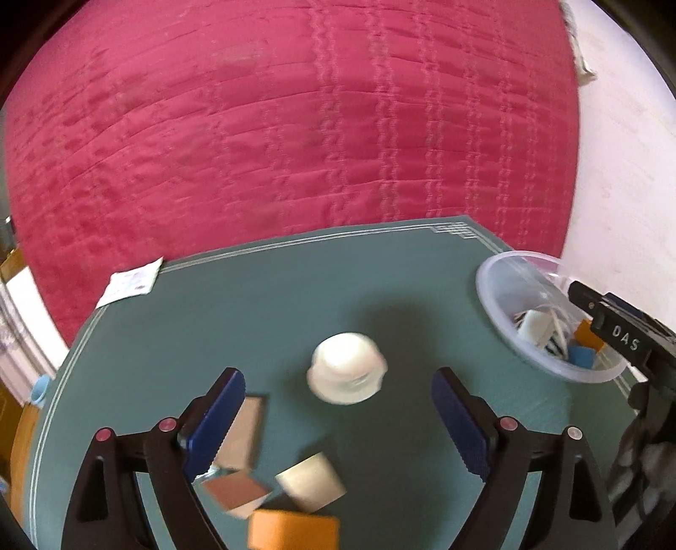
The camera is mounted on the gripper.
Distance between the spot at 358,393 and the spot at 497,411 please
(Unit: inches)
4.7
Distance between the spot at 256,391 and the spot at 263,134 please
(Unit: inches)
15.6
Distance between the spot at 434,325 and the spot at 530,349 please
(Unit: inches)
4.2
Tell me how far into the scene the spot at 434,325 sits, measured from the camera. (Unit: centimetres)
25.9
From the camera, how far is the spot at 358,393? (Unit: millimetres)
198
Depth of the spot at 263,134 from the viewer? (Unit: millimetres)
368
